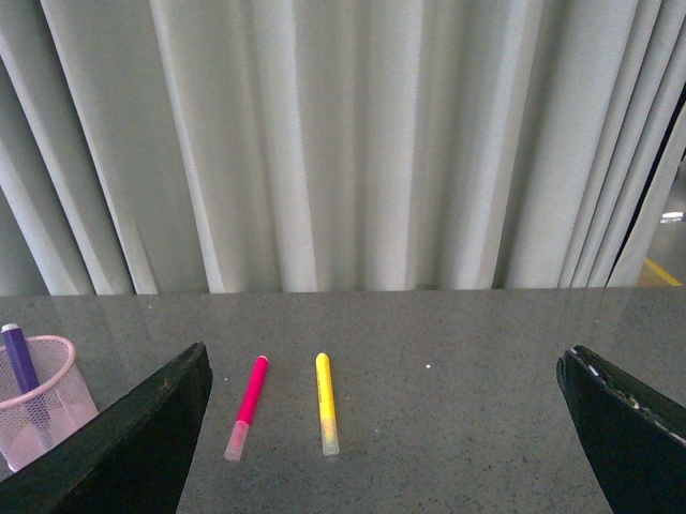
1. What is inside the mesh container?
A dark purple marker is standing in the mesh container.
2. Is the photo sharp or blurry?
Mostly sharp and evenly lit
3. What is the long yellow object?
A marker or pen
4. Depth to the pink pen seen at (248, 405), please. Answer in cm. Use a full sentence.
In this image, the depth of the pink pen seen at (248, 405) is roughly 44.9cm.
